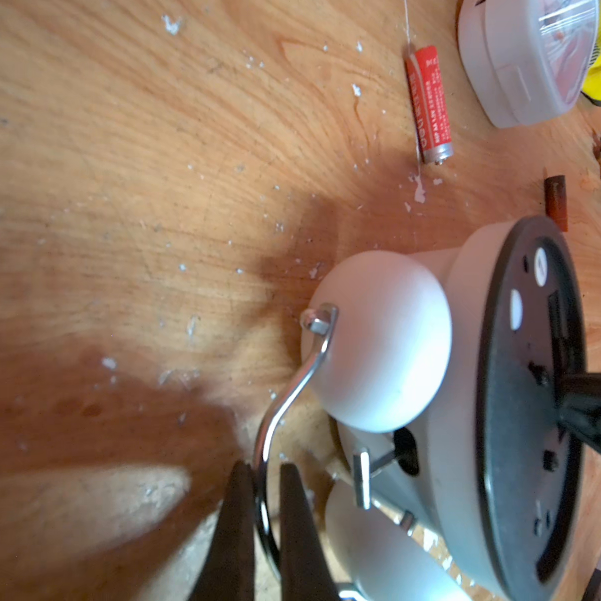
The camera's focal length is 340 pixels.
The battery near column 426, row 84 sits 17.0 cm from the gripper's fingertips.
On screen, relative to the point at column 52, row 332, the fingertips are lower.
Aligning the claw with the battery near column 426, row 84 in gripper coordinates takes 7.0 cm right and 9.8 cm up.
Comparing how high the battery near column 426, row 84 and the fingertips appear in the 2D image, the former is higher.
